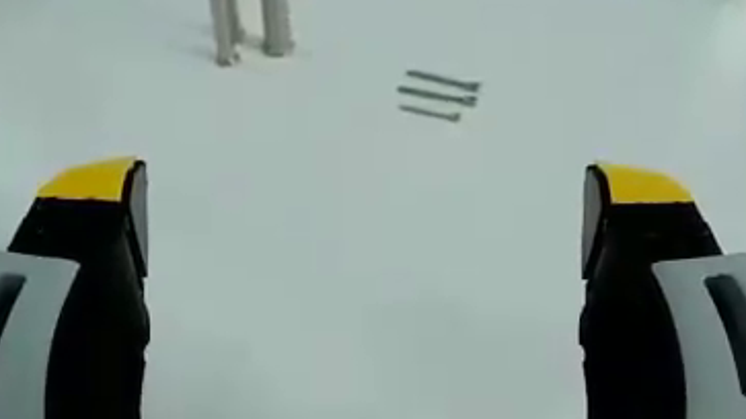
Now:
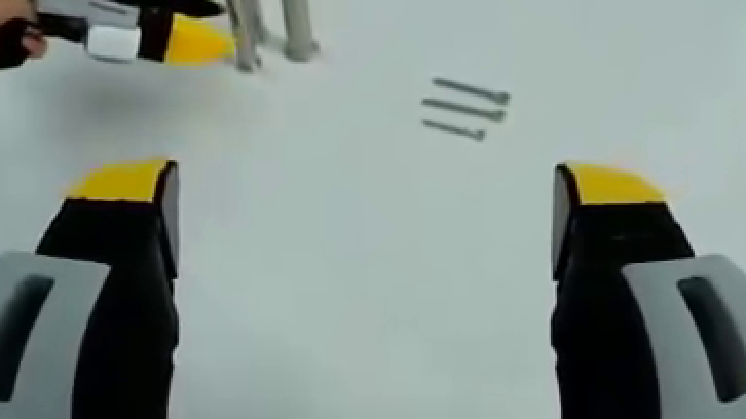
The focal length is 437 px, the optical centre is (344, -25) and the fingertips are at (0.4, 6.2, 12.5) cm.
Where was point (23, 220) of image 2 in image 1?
out of view
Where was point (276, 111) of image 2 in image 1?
[254, 101]
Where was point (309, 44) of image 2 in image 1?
[286, 41]
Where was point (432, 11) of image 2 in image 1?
[403, 15]
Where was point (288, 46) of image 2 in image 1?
[266, 42]
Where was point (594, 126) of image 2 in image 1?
[565, 112]
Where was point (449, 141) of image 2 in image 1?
[425, 124]
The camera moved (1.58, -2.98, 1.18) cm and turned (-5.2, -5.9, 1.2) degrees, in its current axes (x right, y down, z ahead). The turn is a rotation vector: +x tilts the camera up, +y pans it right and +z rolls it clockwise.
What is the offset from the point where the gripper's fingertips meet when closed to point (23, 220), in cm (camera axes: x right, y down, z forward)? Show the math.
In image 1: out of view, so can't triangulate
Depth by eye ≈ 16.9 cm
Right of the camera ≈ -18.4 cm
Down from the camera ≈ 14.1 cm
From the fingertips = (right, down, depth) − fingertips = (-18.4, 14.1, 16.9) − (0.4, 6.2, 12.5) = (-18.8, 7.9, 4.4) cm
If I closed now, would that point be between the fingertips? no
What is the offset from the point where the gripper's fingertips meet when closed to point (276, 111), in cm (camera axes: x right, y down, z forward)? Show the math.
In image 1: (254, 101)
Lens distortion: small
Without the rotation = (254, 101) rotated by (5.2, 5.9, -1.2) degrees = (304, 59)
Disparity in y = 59 − 111 = -52 px
Pixels from centre = 59 − (-25) = 84 px
Depth = (focal length × move down − pixels from centre × move ahead) ÷ disparity = (437 × (-2.98) − 84 × 1.18) ÷ (-52) = (-1302.26 − 99.12) ÷ (-52) = -1401.38 ÷ (-52) = 26.9 cm
Right of the camera ≈ -4.4 cm
Down from the camera ≈ 8.8 cm
From the fingertips = (right, down, depth) − fingertips = (-4.4, 8.8, 26.9) − (0.4, 6.2, 12.5) = (-4.8, 2.6, 14.4) cm
If I closed now, would that point be between the fingertips? no
